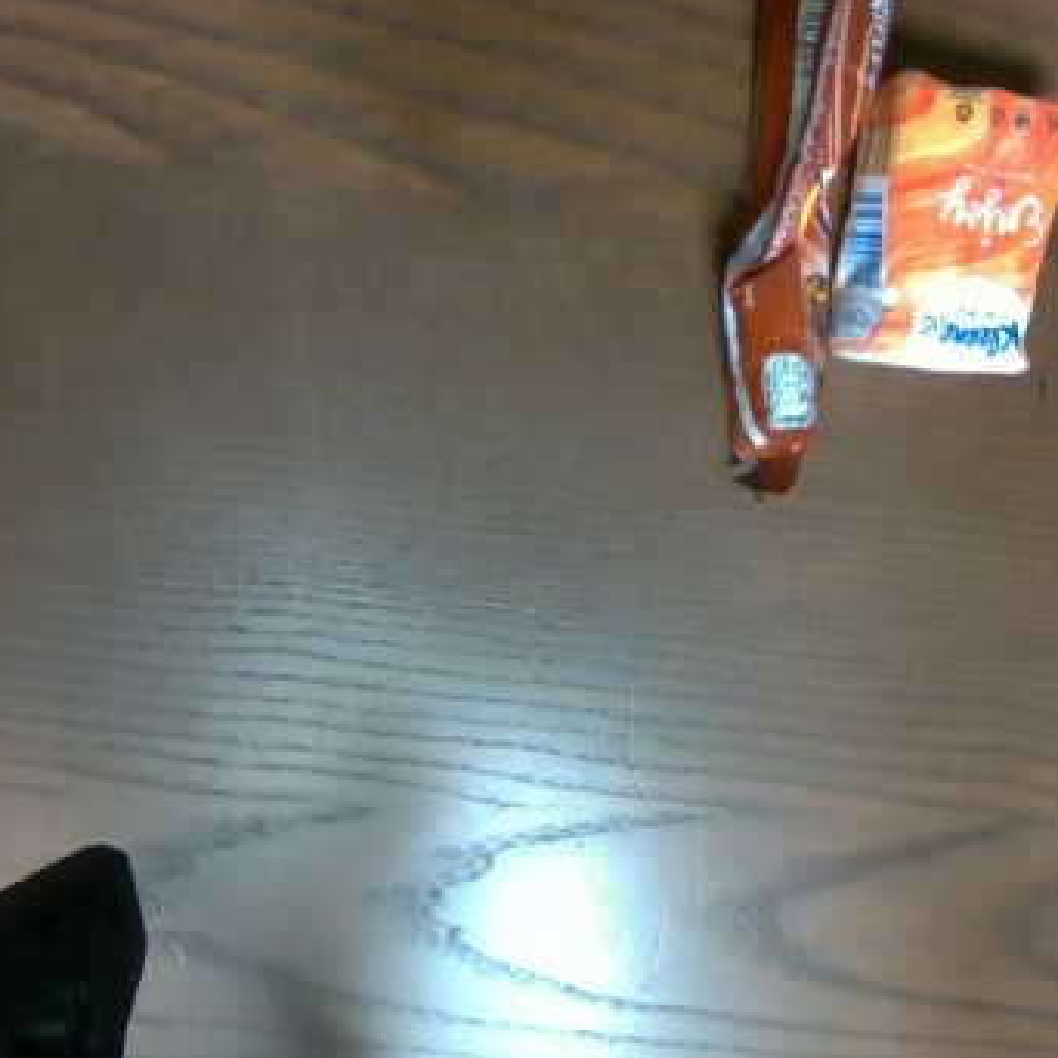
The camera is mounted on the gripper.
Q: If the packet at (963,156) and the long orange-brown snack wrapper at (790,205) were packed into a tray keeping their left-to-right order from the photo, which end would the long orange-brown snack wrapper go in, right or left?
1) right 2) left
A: 2) left
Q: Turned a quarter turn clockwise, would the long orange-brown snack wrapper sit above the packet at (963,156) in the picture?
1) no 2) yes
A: 2) yes
